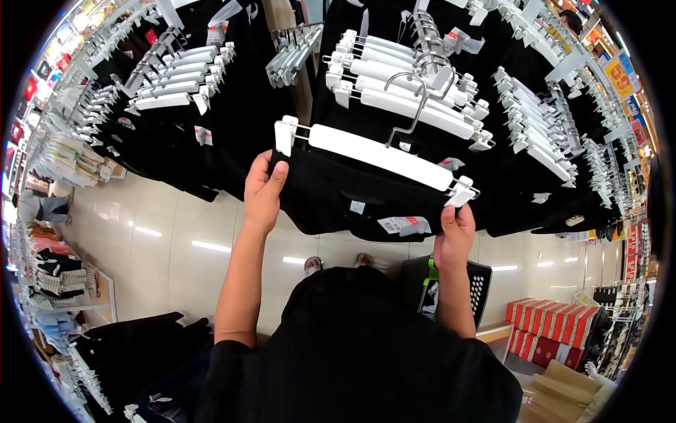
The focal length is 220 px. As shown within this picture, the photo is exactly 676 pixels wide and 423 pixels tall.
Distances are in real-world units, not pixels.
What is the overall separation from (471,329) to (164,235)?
1893 mm

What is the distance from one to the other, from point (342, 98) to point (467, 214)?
0.929 feet

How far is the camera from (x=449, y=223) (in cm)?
29.3

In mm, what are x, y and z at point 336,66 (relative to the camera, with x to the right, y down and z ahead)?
(2, -239, 315)

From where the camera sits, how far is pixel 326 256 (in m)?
1.359

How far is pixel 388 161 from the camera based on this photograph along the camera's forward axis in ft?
0.893

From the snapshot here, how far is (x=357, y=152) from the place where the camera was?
0.274m

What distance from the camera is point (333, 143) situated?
27.4 centimetres

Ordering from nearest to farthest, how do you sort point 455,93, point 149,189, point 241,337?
point 241,337 → point 455,93 → point 149,189

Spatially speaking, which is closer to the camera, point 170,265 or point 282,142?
point 282,142

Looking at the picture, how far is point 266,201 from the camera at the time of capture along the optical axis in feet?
0.988

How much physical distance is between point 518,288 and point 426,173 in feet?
7.199

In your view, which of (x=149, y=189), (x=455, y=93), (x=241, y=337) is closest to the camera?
(x=241, y=337)

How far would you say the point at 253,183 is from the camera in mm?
301

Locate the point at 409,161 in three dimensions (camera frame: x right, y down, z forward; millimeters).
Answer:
(98, -60, 268)

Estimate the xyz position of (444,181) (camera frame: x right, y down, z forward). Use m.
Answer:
(0.148, -0.035, 0.268)

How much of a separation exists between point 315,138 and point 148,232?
1838mm

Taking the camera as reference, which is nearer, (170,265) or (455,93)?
(455,93)

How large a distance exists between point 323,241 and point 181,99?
117.0 cm

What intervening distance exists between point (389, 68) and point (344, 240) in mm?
1135

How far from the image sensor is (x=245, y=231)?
308 mm

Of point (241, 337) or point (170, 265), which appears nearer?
point (241, 337)

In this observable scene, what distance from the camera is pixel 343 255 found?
1.347m
